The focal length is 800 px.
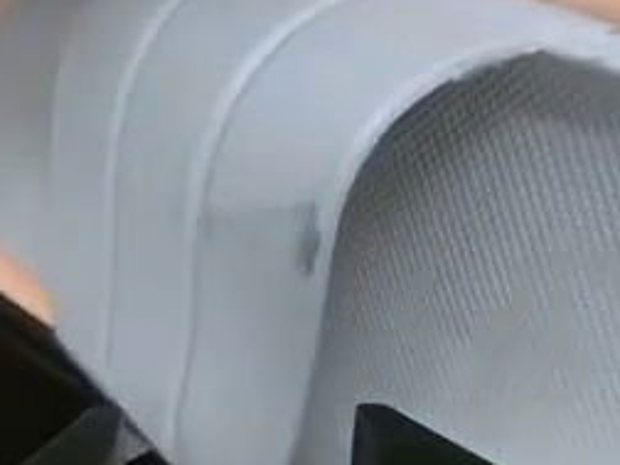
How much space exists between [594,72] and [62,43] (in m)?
0.102

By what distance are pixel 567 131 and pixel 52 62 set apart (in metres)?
0.103

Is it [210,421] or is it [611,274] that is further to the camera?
[611,274]

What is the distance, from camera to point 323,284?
11.5 cm

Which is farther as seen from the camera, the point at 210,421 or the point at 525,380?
the point at 525,380

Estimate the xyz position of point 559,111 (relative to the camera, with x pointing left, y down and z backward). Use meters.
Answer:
(-0.041, -0.020, -0.146)

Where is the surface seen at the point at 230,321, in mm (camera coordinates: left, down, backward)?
(13, 14, -126)

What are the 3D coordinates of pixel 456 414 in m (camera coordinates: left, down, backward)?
(-0.031, 0.040, -0.177)

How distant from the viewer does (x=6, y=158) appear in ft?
0.612

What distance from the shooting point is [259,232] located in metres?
0.119

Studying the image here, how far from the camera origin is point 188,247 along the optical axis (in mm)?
128

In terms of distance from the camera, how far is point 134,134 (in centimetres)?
13.3

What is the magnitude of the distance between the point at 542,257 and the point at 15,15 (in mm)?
123

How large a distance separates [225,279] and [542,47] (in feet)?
0.189

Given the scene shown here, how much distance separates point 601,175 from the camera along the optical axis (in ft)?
0.498

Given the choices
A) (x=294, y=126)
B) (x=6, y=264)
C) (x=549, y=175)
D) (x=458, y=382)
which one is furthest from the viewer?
(x=6, y=264)

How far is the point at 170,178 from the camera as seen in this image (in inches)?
5.06

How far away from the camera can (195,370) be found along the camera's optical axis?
135mm

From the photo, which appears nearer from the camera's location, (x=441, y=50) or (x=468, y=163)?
(x=441, y=50)

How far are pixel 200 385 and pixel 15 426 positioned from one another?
2.308ft

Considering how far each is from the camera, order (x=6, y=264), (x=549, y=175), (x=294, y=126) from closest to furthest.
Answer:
(x=294, y=126), (x=549, y=175), (x=6, y=264)

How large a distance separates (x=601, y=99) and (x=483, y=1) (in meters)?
0.025

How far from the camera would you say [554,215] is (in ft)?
0.518
